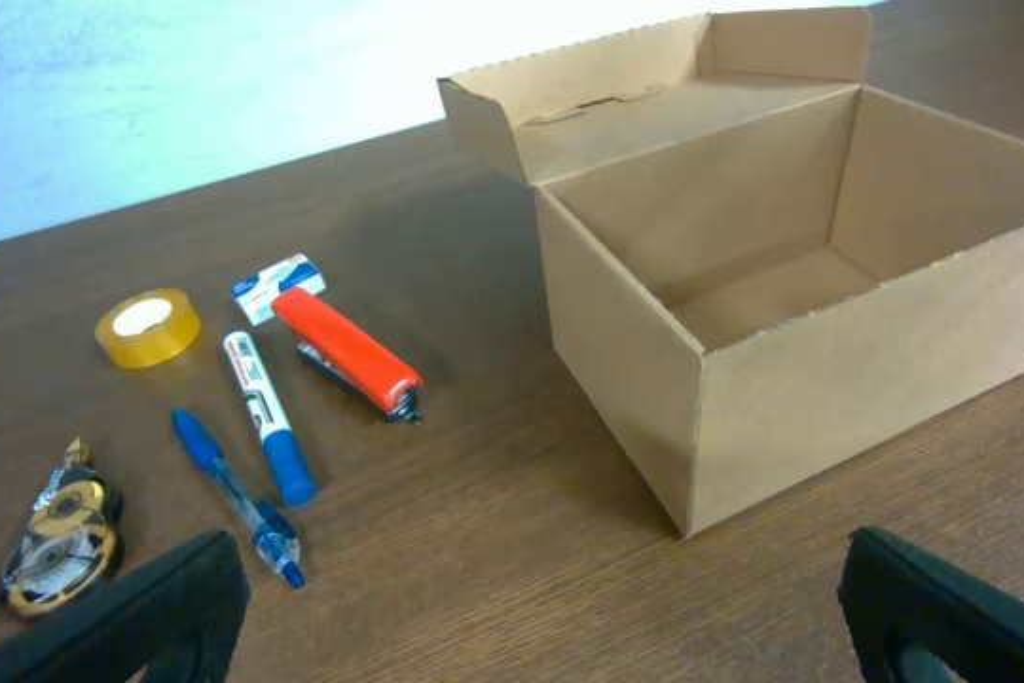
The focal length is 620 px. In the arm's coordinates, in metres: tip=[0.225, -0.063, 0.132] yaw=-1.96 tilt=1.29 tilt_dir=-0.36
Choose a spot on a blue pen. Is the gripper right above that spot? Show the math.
Blue pen: at (274, 537)
Where the gripper would land: below the image
Error right in the image ≈ -0.132 m
Error up in the image ≈ 0.091 m
Image right, in the arm's axes = (cos(yaw), sin(yaw)) = (cos(-1.96), sin(-1.96)) = (-0.379, -0.925)
Image up, in the arm's axes = (-sin(yaw), cos(yaw)) = (0.925, -0.379)
Move = error right × image right + error up × image up = -0.132 × (-0.379, -0.925) + 0.091 × (0.925, -0.379) = (0.134, 0.088) m
Target = tip + move = (0.225, -0.063) + (0.134, 0.088) = (0.359, 0.025) m
Distance to move = √(0.134² + 0.088²) = 0.160 m
Lined up (within 0.02 m)? 0.160 ≥ 0.02, so no
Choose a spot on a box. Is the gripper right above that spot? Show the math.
Box: at (818, 247)
Where the gripper would land: below the image
Error right in the image ≈ 0.152 m
Error up in the image ≈ 0.277 m
Image right, in the arm's axes = (cos(yaw), sin(yaw)) = (cos(-1.96), sin(-1.96)) = (-0.379, -0.925)
Image up, in the arm's axes = (-sin(yaw), cos(yaw)) = (0.925, -0.379)
Move = error right × image right + error up × image up = 0.152 × (-0.379, -0.925) + 0.277 × (0.925, -0.379) = (0.199, -0.246) m
Target = tip + move = (0.225, -0.063) + (0.199, -0.246) = (0.424, -0.309) m
Distance to move = √(0.199² + (-0.246)²) = 0.316 m
Lined up (within 0.02 m)? 0.316 ≥ 0.02, so no
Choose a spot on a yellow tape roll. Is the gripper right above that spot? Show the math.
Yellow tape roll: at (146, 331)
Where the gripper would land: below the image
Error right in the image ≈ -0.257 m
Error up in the image ≈ 0.228 m
Image right, in the arm's axes = (cos(yaw), sin(yaw)) = (cos(-1.96), sin(-1.96)) = (-0.379, -0.925)
Image up, in the arm's axes = (-sin(yaw), cos(yaw)) = (0.925, -0.379)
Move = error right × image right + error up × image up = -0.257 × (-0.379, -0.925) + 0.228 × (0.925, -0.379) = (0.308, 0.151) m
Target = tip + move = (0.225, -0.063) + (0.308, 0.151) = (0.533, 0.088) m
Distance to move = √(0.308² + 0.151²) = 0.343 m
Lined up (within 0.02 m)? 0.343 ≥ 0.02, so no
